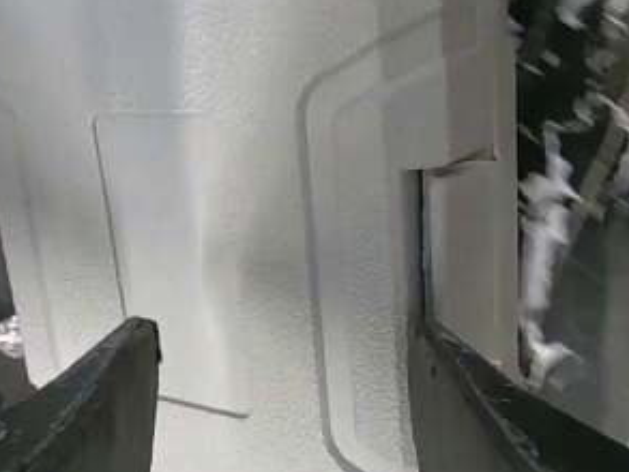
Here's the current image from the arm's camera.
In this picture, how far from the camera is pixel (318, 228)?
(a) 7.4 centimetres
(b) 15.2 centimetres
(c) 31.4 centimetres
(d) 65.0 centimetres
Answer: b
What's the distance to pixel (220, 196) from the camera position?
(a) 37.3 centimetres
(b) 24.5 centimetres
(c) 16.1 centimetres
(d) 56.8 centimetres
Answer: c
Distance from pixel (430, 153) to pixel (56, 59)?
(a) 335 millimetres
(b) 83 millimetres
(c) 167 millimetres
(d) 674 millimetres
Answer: b
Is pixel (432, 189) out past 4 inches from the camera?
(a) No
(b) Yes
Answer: b
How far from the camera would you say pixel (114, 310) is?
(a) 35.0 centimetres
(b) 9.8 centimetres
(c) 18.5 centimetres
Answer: c
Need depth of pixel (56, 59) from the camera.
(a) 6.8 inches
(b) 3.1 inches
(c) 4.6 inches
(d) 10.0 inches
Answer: a
